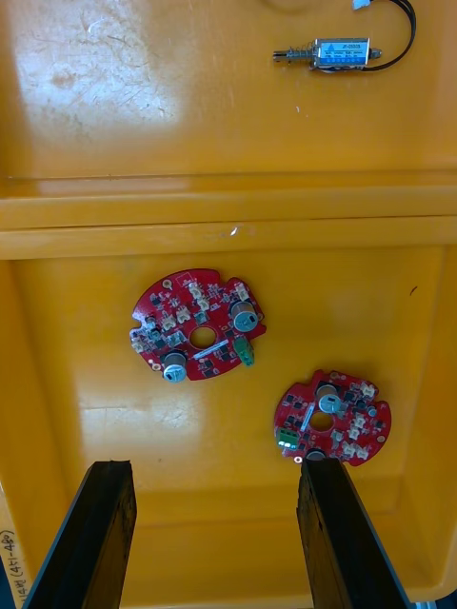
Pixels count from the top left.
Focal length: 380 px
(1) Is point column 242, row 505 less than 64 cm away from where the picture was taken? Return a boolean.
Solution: True
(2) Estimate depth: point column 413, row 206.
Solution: 18.6 cm
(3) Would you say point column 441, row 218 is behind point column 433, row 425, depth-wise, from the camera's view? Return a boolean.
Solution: False
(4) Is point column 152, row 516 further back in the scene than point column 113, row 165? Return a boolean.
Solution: True
